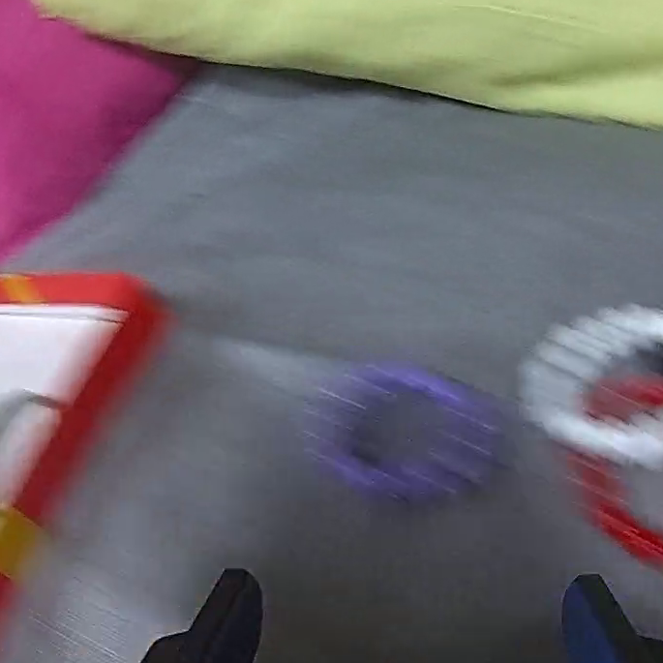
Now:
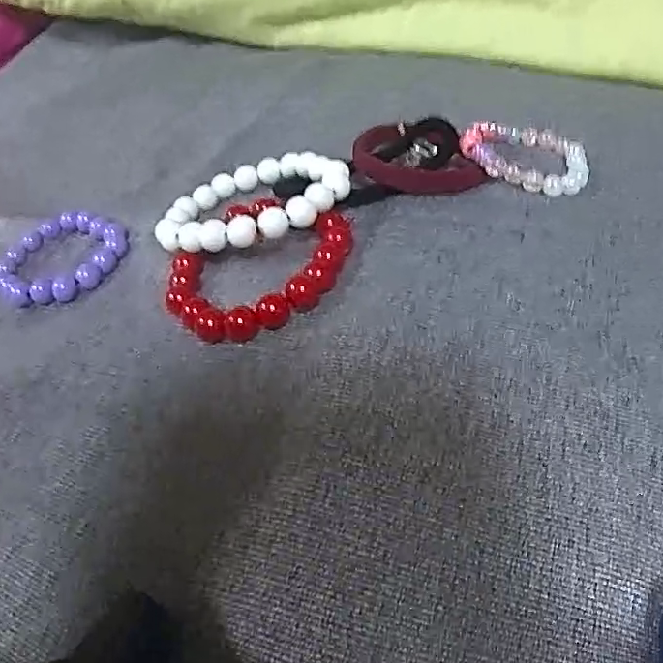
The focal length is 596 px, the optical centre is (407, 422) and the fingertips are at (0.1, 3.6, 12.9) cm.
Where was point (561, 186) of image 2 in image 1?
out of view
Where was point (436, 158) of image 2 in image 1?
out of view
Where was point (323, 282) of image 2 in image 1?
out of view
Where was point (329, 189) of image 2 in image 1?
out of view
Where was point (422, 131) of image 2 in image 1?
out of view
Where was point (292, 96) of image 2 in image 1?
[584, 204]
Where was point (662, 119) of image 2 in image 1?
out of view
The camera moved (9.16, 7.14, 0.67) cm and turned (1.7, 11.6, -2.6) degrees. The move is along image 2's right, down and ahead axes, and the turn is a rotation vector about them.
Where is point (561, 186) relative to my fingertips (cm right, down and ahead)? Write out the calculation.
Same point in image 1: out of view, so can't triangulate
Estimated depth ≈ 20.1 cm
Right of the camera ≈ 5.6 cm
Down from the camera ≈ -8.7 cm
Offset = (right, down, depth) − fingertips = (5.6, -8.7, 20.1) − (0.1, 3.6, 12.9) = (5.5, -12.3, 7.2) cm
Is that point where the fingertips would close? no
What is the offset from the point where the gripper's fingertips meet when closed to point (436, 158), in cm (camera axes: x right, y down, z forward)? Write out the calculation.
Same point in image 1: out of view, so can't triangulate
Estimated depth ≈ 20.4 cm
Right of the camera ≈ 1.1 cm
Down from the camera ≈ -9.8 cm
Offset = (right, down, depth) − fingertips = (1.1, -9.8, 20.4) − (0.1, 3.6, 12.9) = (1.0, -13.4, 7.5) cm
Is that point where the fingertips would close? no
